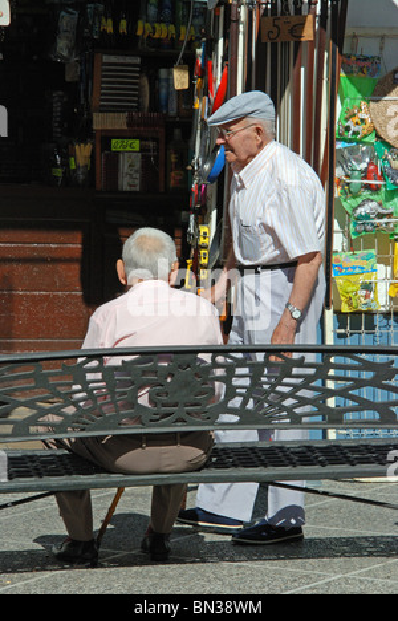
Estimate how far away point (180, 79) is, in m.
14.88
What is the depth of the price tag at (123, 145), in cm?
1658.6
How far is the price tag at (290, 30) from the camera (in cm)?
1225.0
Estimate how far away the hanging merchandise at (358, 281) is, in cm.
1279.7
